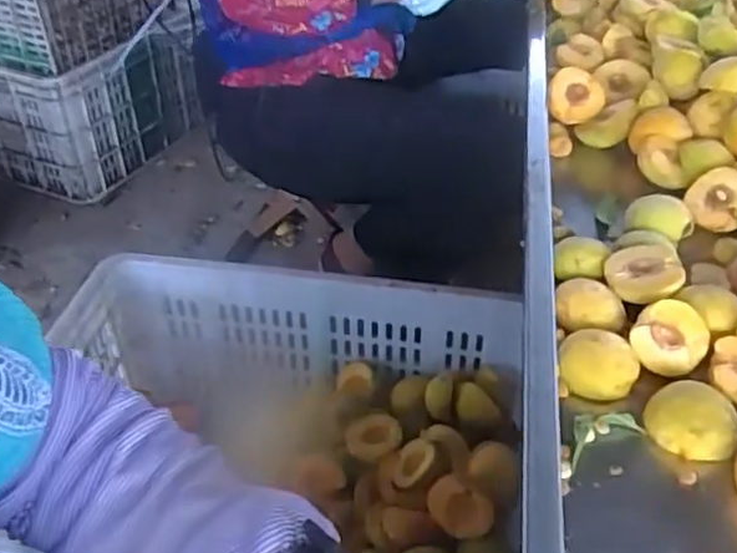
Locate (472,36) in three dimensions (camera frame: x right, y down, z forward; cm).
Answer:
(18.7, -43.4, 134.6)

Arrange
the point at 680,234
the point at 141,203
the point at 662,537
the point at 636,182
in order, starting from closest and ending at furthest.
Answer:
the point at 662,537, the point at 680,234, the point at 636,182, the point at 141,203

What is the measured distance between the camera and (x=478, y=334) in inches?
34.17

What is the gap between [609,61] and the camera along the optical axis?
0.938 m

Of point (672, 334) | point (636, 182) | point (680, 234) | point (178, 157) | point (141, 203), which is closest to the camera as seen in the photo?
point (672, 334)

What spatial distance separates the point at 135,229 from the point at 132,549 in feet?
4.008

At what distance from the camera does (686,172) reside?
771 mm

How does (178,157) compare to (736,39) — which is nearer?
(736,39)

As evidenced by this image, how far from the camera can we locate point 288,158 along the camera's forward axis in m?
1.093

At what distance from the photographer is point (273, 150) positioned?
1102mm

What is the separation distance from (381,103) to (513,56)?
47.0 cm

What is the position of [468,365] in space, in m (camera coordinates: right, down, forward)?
(0.120, 0.107, 0.905)

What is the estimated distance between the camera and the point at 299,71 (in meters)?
1.030

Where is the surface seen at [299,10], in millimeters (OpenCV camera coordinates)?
(-87, -335, 925)

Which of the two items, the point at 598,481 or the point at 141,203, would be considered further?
the point at 141,203

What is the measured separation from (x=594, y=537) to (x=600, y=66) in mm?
654

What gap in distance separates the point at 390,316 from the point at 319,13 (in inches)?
15.63

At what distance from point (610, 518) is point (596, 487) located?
2.4 centimetres

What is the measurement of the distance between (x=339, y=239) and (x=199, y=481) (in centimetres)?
93.7

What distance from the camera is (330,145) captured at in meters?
1.039

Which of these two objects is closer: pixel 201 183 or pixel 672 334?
pixel 672 334

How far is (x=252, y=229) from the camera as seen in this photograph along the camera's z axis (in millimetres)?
1411

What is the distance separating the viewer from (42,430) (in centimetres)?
31.9
